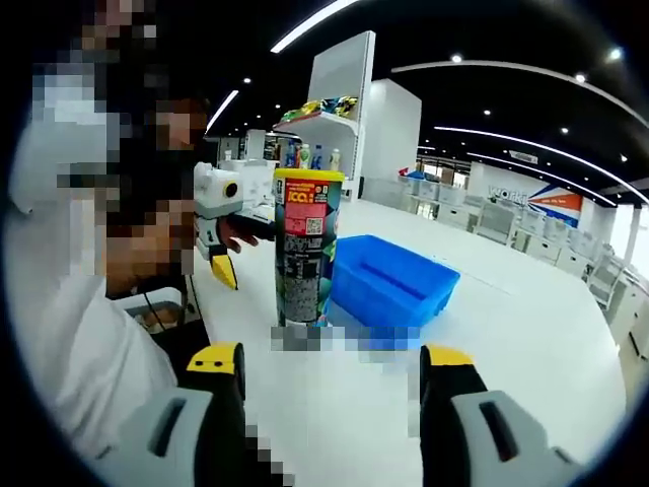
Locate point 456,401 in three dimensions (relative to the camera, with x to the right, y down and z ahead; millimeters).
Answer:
(43, 56, 51)

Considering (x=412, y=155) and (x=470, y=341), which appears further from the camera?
(x=412, y=155)

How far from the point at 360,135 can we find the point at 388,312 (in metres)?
1.25

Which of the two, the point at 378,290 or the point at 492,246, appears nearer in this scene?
the point at 378,290

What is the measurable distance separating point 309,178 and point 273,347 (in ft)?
0.67

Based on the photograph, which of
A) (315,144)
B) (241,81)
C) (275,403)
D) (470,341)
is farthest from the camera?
(241,81)

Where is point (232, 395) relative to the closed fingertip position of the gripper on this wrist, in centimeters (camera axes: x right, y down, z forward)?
(-5.1, 0.3, -6.7)

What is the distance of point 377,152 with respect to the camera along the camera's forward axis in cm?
261.5

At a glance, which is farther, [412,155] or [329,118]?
[412,155]

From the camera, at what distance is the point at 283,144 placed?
54.35 inches

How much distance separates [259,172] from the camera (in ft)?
3.54

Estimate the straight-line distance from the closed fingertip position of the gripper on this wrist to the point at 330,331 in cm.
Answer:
17.2

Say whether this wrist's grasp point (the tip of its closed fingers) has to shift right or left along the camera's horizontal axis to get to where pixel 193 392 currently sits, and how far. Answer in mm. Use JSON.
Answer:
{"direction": "left", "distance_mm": 64}

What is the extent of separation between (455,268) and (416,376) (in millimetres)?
407

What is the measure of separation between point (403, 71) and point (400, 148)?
4.210ft

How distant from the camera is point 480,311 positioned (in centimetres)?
33.7

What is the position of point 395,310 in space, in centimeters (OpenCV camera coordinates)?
(7.5, 8.2, 24.8)

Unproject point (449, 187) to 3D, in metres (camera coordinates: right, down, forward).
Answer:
(1.391, -0.697, 2.276)

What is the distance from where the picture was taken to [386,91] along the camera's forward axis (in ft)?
7.86

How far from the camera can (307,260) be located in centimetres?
20.4

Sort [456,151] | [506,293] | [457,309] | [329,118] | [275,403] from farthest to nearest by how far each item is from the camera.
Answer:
[456,151]
[329,118]
[506,293]
[457,309]
[275,403]

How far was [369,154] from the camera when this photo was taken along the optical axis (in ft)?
8.86

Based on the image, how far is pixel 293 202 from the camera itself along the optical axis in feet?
0.60

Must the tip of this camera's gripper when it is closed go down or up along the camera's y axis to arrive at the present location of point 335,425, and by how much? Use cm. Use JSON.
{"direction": "down", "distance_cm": 11.7}

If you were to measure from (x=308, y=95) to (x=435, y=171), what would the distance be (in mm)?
4267

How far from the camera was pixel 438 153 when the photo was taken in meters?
4.70

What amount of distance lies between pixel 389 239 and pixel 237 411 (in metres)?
0.69
